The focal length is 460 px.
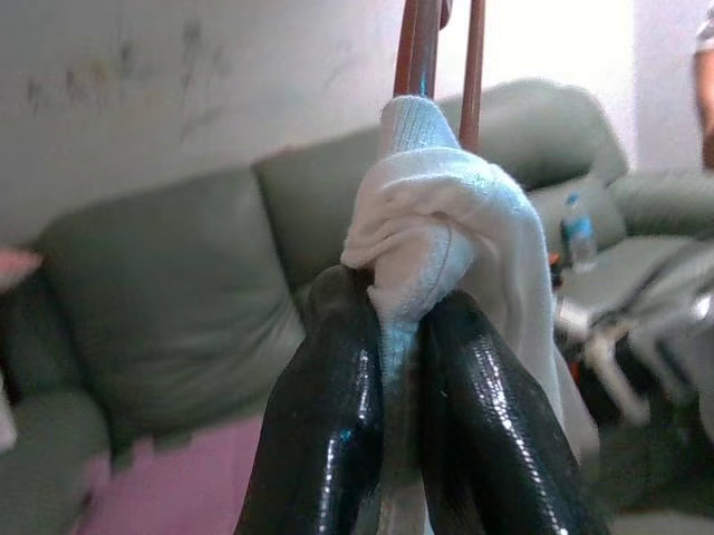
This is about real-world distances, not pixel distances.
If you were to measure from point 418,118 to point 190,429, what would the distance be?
3.327 ft

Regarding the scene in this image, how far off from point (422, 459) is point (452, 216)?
1.63 inches

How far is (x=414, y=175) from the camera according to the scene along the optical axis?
0.082 metres

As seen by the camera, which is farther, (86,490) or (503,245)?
(86,490)

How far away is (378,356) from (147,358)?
100.7cm

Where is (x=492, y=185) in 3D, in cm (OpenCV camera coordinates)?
(2.4, -1.4, 8.1)

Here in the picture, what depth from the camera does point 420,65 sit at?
10.5cm

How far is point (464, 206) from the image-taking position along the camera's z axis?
0.079 meters

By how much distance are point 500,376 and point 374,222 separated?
0.036 m

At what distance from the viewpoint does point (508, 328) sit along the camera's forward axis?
0.090 m

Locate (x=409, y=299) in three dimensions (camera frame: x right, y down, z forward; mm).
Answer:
(8, 6, 73)

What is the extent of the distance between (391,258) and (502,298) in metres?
0.025

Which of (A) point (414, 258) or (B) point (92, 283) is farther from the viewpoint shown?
(B) point (92, 283)

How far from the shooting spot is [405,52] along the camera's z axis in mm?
113

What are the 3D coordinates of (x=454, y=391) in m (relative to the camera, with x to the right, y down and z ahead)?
(0.013, 0.018, 0.063)

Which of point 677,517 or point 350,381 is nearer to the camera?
point 350,381

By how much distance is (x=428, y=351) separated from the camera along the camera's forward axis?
0.233 feet

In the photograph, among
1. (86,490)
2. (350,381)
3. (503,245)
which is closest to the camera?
(350,381)

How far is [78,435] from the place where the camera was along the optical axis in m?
0.907

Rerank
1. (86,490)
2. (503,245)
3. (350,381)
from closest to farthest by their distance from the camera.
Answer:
(350,381) → (503,245) → (86,490)

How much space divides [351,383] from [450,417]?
0.049 feet

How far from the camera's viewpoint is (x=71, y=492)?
0.862 metres

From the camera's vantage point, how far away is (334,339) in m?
0.065
